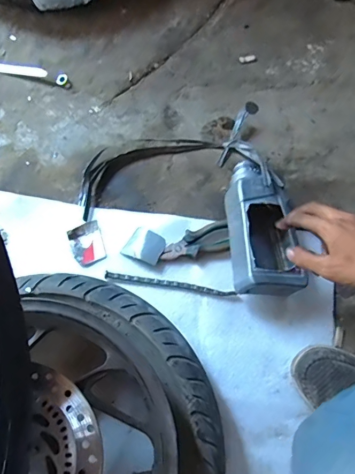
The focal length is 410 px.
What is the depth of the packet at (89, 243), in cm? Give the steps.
Edge pixels: (81, 224), (92, 265)
Physical span ≈ 7.1 cm
Apparent span = √((92 − 81)² + (265 − 224)²) = 42 px
Distance = focal length × physical span / apparent span = 410 × 7.1 / 42 = 69.3 cm
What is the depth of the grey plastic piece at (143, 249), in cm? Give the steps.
Edge pixels: (128, 240), (160, 257)
Physical span ≈ 6.1 cm
Apparent span = √((160 − 128)² + (257 − 240)²) = 36 px
Distance = focal length × physical span / apparent span = 410 × 6.1 / 36 = 69.5 cm
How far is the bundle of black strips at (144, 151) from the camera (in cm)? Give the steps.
Edge pixels: (82, 219), (222, 145)
Physical span ≈ 28.2 cm
Apparent span = √((222 − 82)² + (219 − 145)²) = 158 px
Distance = focal length × physical span / apparent span = 410 × 28.2 / 158 = 73.2 cm
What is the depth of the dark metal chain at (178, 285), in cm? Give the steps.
Edge pixels: (104, 276), (237, 295)
Physical span ≈ 21.8 cm
Apparent span = √((237 − 104)² + (295 − 276)²) = 134 px
Distance = focal length × physical span / apparent span = 410 × 21.8 / 134 = 66.7 cm
